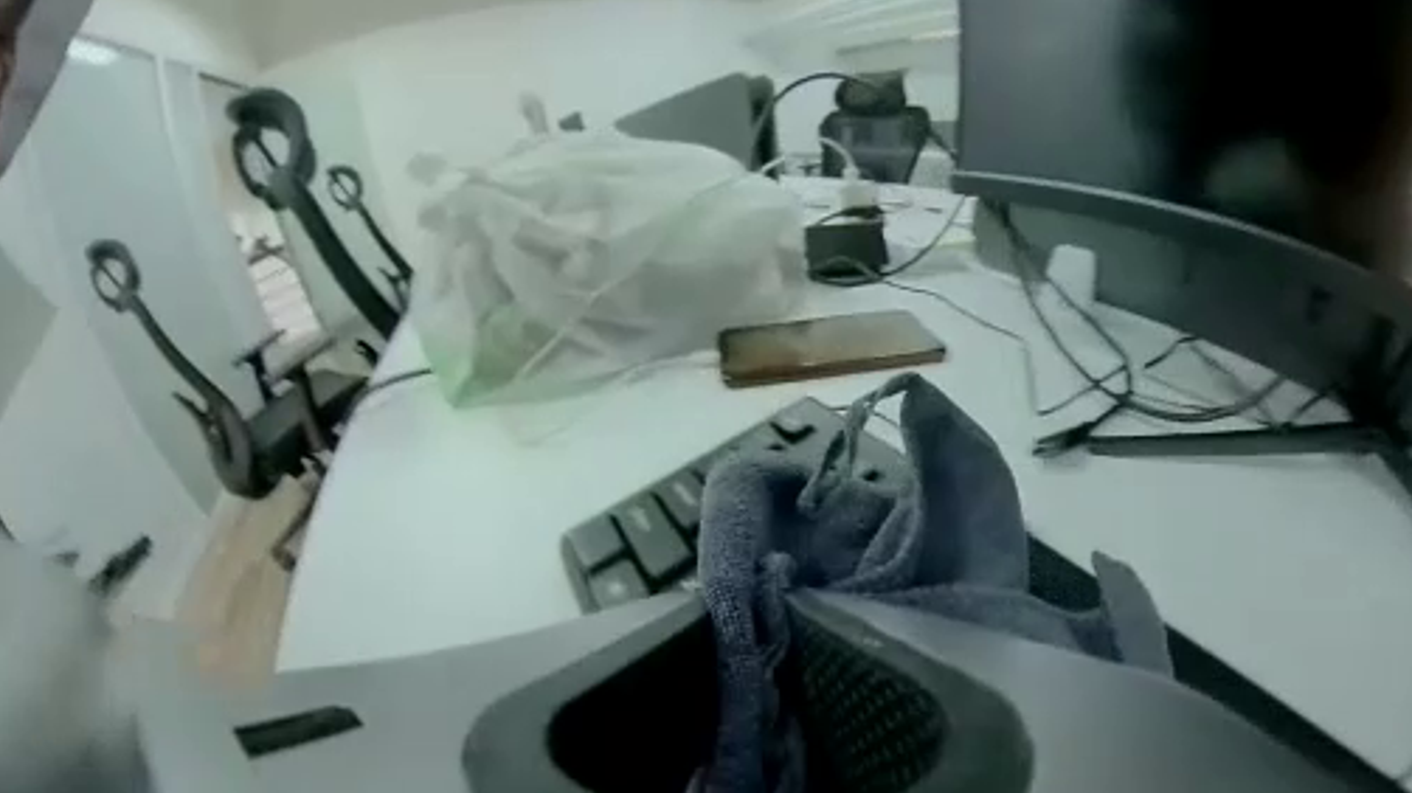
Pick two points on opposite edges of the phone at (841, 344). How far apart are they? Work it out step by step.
Actual size ~ 14.8 cm
Endpoints: (722, 359), (929, 334)
Apparent size = sqrt((929 - 722)**2 + (359 - 334)**2) = 209 px
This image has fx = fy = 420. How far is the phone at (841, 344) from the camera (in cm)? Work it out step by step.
Distance = focal length * actual size / apparent size = 420 * 14.8 / 209 = 29.7 cm
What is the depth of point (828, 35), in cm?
353.7
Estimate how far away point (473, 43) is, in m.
2.638
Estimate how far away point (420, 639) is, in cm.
12.6
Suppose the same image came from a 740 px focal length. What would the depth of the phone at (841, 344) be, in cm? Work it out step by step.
Distance = focal length * actual size / apparent size = 740 * 14.8 / 209 = 52.4 cm
